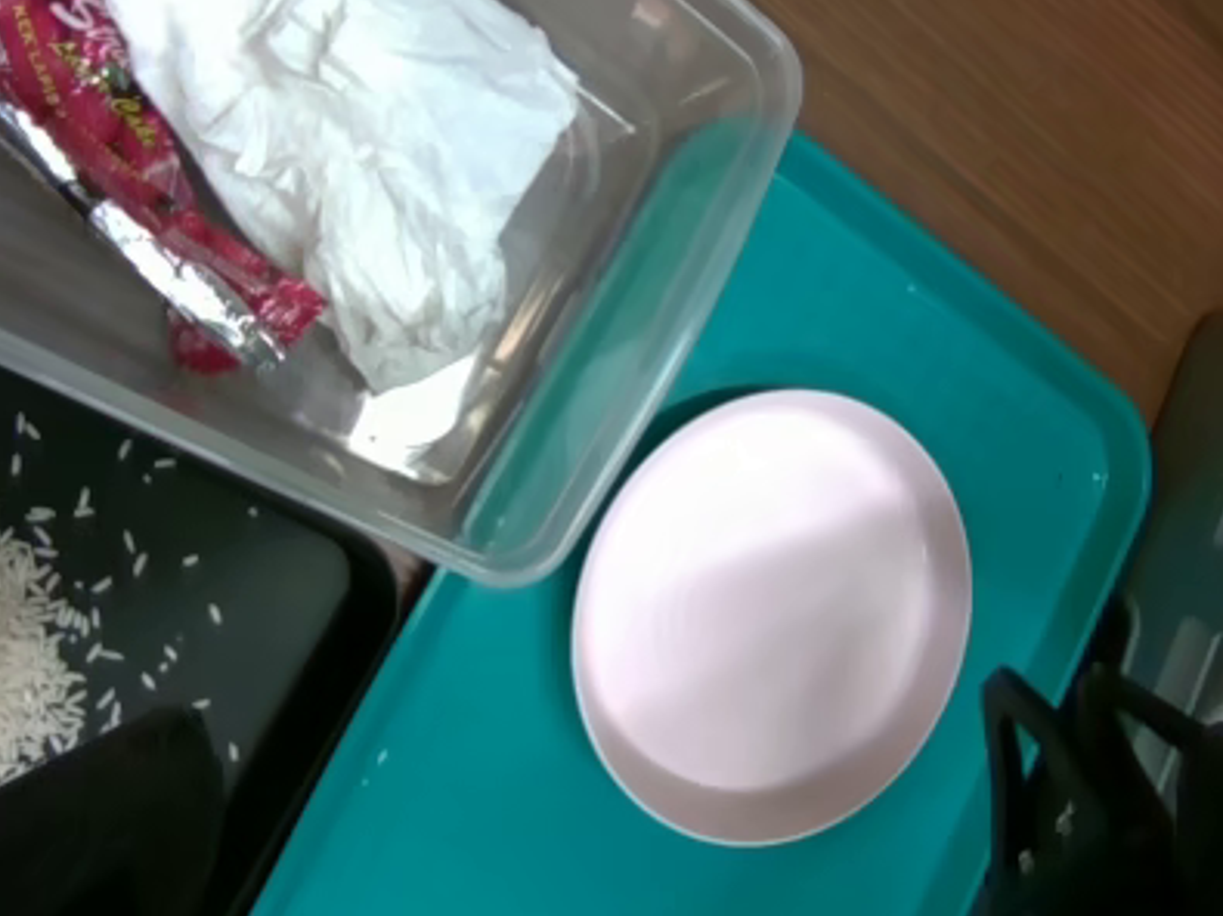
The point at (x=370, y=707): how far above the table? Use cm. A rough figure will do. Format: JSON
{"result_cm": 2}
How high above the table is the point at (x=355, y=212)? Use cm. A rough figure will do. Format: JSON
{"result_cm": 5}
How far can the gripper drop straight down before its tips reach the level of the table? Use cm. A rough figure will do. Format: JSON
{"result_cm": 30}
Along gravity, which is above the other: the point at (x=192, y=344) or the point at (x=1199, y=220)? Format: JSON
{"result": "point at (x=192, y=344)"}
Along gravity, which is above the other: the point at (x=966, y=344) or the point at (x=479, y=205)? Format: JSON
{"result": "point at (x=479, y=205)"}
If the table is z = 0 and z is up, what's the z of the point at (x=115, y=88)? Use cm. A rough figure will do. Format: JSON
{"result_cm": 4}
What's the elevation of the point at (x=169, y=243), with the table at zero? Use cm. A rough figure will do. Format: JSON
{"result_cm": 5}
